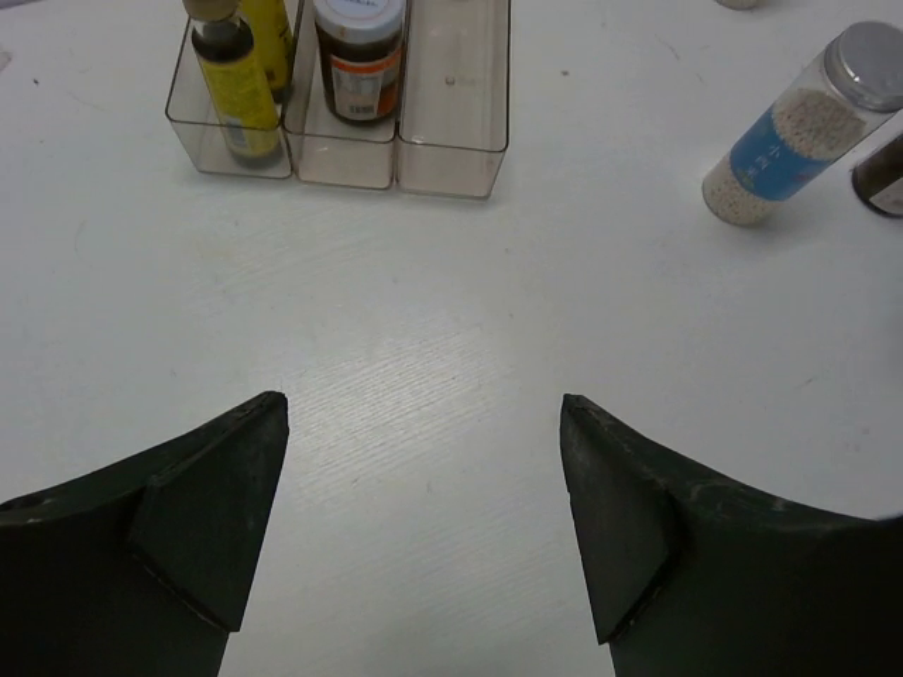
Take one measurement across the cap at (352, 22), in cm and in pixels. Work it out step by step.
True size ≈ 5.7 cm
Edge pixels: (318, 22), (402, 22)
Size in the image = 402 - 318 = 84 px
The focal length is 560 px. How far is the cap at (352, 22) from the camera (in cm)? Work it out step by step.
Depth = focal length * true size / size in the image = 560 * 5.7 / 84 = 38.0 cm
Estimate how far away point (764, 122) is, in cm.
38.8
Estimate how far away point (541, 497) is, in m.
0.376
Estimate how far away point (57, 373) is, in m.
0.371
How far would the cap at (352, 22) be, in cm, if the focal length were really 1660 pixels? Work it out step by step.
Depth = focal length * true size / size in the image = 1660 * 5.7 / 84 = 112.6 cm
